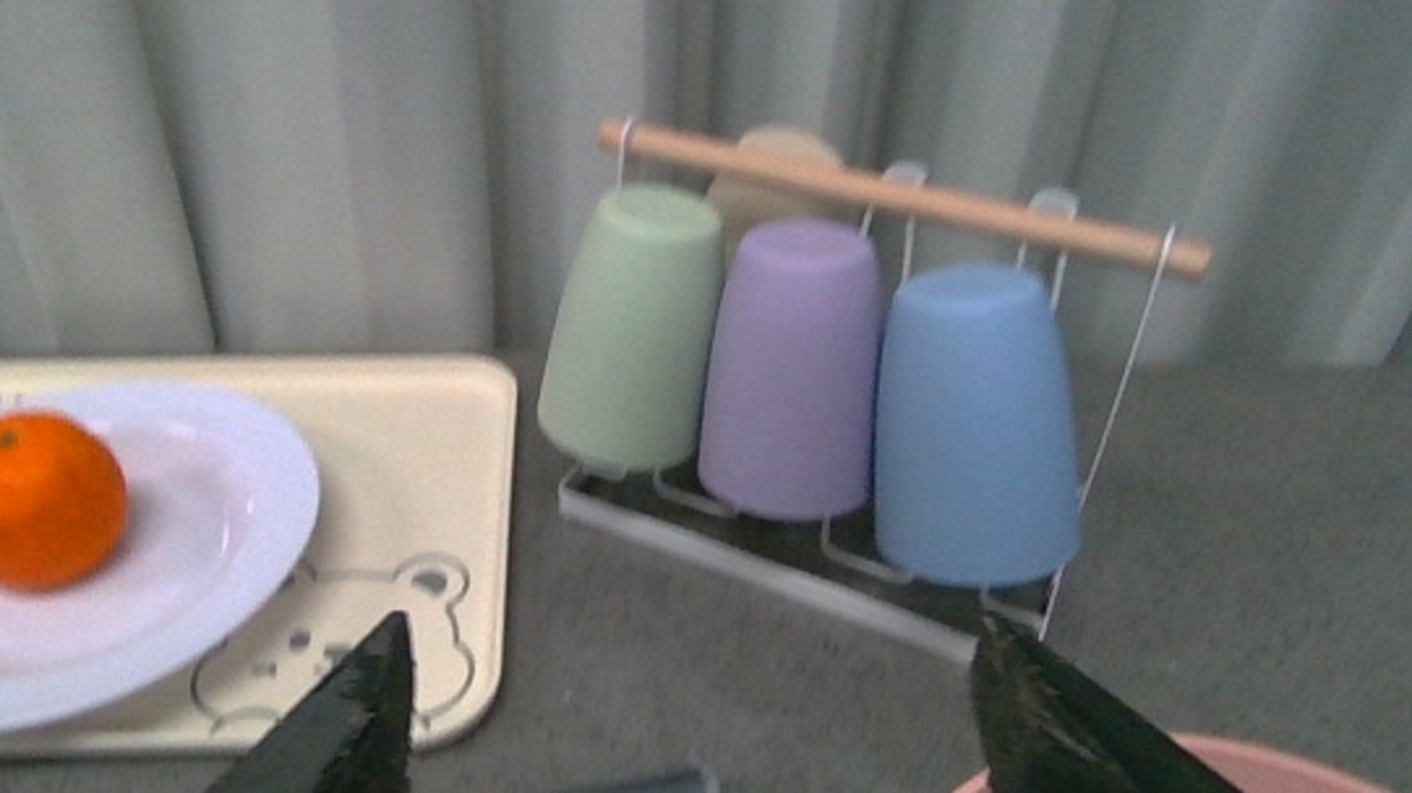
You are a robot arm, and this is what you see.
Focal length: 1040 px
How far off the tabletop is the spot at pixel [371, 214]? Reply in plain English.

Its height is 10 centimeters.

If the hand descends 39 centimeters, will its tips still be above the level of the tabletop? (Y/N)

N

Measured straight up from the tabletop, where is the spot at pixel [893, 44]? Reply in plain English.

It's 18 centimeters up.

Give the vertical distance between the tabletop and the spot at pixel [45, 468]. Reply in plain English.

It's 7 centimeters up.

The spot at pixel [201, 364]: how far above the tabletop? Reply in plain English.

Its height is 0 centimeters.

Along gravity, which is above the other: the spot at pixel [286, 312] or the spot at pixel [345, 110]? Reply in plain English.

The spot at pixel [345, 110] is higher.

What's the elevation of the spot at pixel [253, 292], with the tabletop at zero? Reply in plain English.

Its height is 4 centimeters.

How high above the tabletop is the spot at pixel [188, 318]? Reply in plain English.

Its height is 3 centimeters.

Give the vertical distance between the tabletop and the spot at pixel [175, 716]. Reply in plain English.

Its height is 0 centimeters.

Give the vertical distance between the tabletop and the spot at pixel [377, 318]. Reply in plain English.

Its height is 3 centimeters.

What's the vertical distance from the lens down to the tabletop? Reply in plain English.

The camera is at 34 centimeters.

